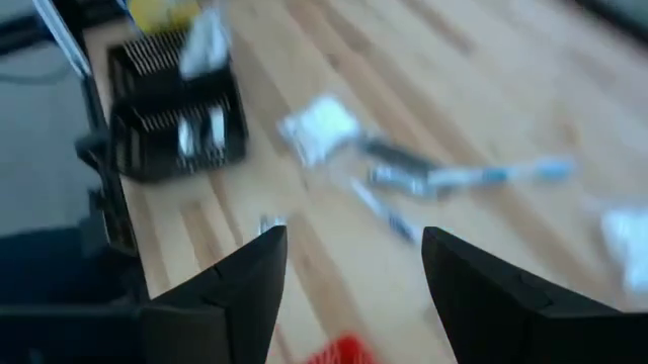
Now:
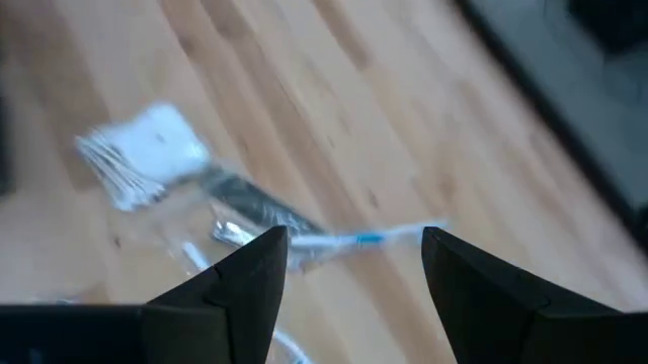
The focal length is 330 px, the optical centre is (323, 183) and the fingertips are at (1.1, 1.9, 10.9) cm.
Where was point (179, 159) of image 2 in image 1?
[339, 130]
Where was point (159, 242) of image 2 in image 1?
[334, 183]
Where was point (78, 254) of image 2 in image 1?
[284, 193]
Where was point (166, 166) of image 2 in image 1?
[333, 133]
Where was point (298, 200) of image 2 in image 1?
[427, 151]
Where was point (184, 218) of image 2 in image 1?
[349, 167]
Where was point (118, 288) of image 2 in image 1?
[311, 213]
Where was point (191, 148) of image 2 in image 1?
[346, 122]
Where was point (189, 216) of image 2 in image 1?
[352, 166]
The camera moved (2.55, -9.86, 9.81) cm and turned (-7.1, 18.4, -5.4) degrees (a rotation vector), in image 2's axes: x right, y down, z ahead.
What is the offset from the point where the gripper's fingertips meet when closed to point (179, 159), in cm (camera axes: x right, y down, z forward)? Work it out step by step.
Match in image 1: (339, 130)
Lens distortion: small
Without the rotation = (339, 130) rotated by (7.1, -18.4, 5.4) degrees = (237, 81)
Parallax in y = 81 − 159 = -78 px
Pixels from centre = 81 − 183 = -102 px
Depth = (focal length × move down − pixels from centre × move ahead) / parallax = (330 × (-9.86) − (-102) × 9.81) / (-78) = (-3253.8 − (-1000.62)) / (-78) = -2253.18 / (-78) = 28.9 cm
Right of the camera = (x − centre x) × depth / focal length = (179 − 323) × 28.9 / 330 = -12.6 cm
Down from the camera = (y − centre y) × depth / focal length = (159 − 183) × 28.9 / 330 = -2.1 cm
Offset = (right, down, depth) − fingertips = (-12.6, -2.1, 28.9) − (1.1, 1.9, 10.9) = (-13.7, -4.0, 18.0) cm
Between the fingers? no
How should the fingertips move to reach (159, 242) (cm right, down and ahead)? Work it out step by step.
Match in image 1: (334, 183)
Lens distortion: small
Without the rotation = (334, 183) rotated by (7.1, -18.4, 5.4) degrees = (227, 137)
Parallax in y = 137 − 242 = -105 px
Pixels from centre = 137 − 183 = -46 px
Depth = (focal length × move down − pixels from centre × move ahead) / parallax = (330 × (-9.86) − (-46) × 9.81) / (-105) = (-3253.8 − (-451.26)) / (-105) = -2802.54 / (-105) = 26.7 cm
Right of the camera = (x − centre x) × depth / focal length = (159 − 323) × 26.7 / 330 = -13.3 cm
Down from the camera = (y − centre y) × depth / focal length = (242 − 183) × 26.7 / 330 = 4.8 cm
Offset = (right, down, depth) − fingertips = (-13.3, 4.8, 26.7) − (1.1, 1.9, 10.9) = (-14.4, 2.9, 15.8) cm
Between the fingers? no
